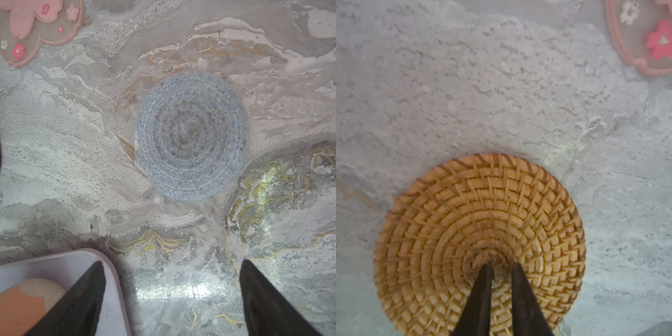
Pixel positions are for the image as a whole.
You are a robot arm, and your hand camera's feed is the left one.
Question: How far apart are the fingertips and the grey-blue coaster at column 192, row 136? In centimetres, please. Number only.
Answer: 11.1

